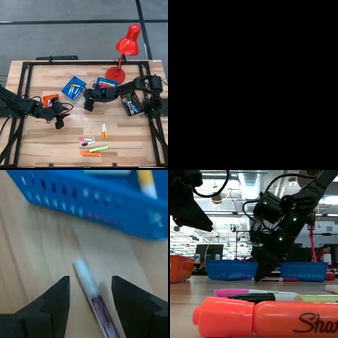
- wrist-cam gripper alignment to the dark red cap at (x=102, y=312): right: 0.009m, down: 0.024m
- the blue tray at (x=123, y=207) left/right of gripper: right
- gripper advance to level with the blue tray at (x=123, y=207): 0.007m
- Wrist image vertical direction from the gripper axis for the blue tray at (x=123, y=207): up
